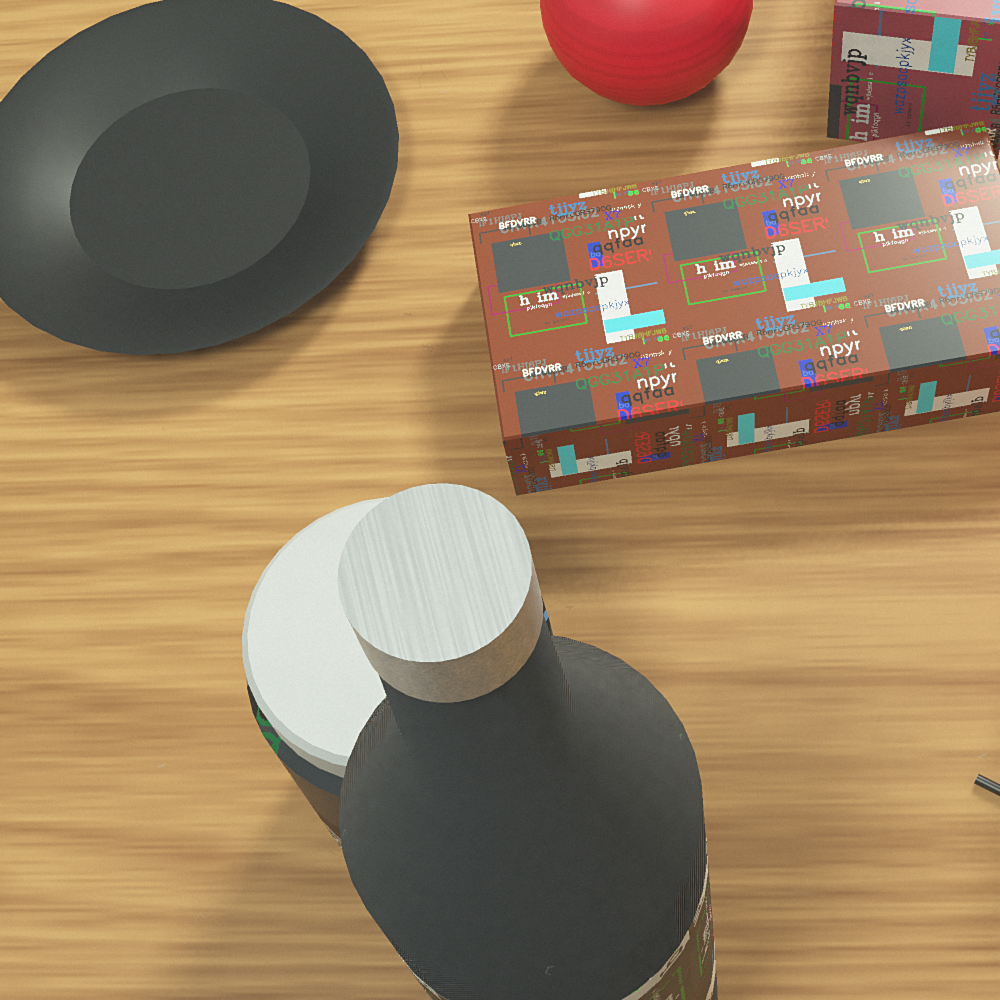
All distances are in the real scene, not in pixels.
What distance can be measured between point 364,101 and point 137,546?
7.49 inches

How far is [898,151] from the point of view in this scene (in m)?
0.622

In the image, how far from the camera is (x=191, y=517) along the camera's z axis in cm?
63.8

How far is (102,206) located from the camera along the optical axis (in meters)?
0.699

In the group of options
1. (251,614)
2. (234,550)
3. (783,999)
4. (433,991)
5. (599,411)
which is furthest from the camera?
(234,550)

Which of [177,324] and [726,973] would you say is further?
[177,324]

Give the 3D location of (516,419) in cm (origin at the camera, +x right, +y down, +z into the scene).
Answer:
(0.5, -2.6, 59.3)

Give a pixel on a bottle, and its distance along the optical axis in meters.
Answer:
[513, 777], 0.324 meters

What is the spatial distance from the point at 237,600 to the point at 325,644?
0.475ft

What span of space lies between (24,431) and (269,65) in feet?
0.566

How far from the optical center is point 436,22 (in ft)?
2.381

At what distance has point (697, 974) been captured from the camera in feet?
1.466

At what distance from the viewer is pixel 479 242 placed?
62.6 centimetres

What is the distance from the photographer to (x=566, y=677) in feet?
1.117

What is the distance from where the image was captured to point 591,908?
1.165ft

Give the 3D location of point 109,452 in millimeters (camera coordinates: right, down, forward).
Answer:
(-138, -17, 654)

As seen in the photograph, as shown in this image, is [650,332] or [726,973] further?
[650,332]

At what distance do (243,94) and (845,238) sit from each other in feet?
0.817
